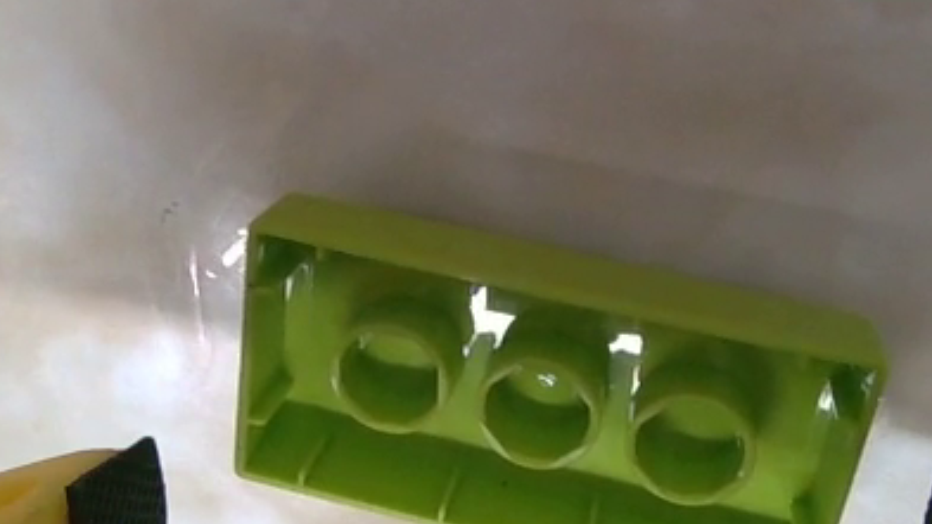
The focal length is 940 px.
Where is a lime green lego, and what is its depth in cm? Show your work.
Position in the image: (634, 420)
Edges: (245, 331), (855, 471)
Span in pixels = √((855 - 245)² + (471 - 331)²) = 626 px
Real span ≈ 6.4 cm
Distance from the camera = focal length · real span / span in pixels = 940 · 6.4 / 626 = 9.6 cm
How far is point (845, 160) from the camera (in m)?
0.10
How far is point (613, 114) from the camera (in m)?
0.10
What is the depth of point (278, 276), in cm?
9.9
